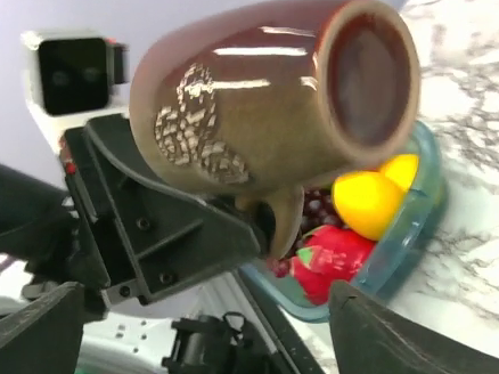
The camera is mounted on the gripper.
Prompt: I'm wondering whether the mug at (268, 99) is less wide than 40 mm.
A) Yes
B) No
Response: B

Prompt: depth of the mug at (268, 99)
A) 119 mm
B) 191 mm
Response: A

